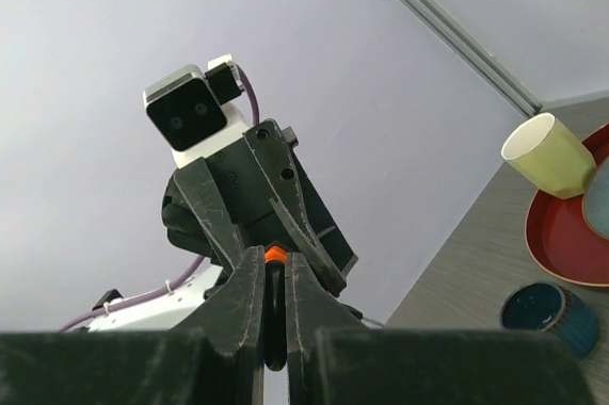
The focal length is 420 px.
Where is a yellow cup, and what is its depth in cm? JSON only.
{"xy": [548, 155], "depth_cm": 55.3}
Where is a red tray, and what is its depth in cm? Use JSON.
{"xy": [562, 243], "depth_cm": 56.2}
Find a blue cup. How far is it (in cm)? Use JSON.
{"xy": [545, 307], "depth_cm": 49.0}
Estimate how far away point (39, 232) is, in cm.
76.5
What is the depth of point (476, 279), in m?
0.671
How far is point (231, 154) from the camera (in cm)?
26.0
